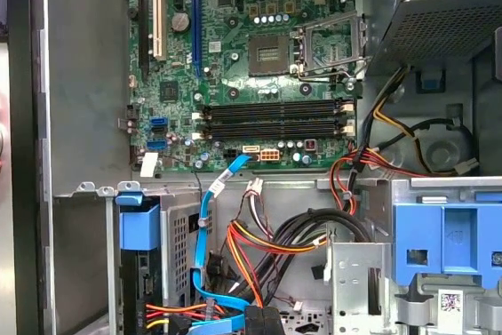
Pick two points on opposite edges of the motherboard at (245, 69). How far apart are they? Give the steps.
True span ≈ 24.4 cm
Endpoints: (130, 69), (355, 69)
Span in the image = 355 - 130 = 225 px
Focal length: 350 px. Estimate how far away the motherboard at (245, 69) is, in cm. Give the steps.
Depth = focal length · true span / span in the image = 350 · 24.4 / 225 = 38.0 cm
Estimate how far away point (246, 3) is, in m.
0.368
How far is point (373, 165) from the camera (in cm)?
31.6
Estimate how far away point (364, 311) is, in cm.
21.1
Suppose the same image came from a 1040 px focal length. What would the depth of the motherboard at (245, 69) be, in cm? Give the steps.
Depth = focal length · true span / span in the image = 1040 · 24.4 / 225 = 112.8 cm
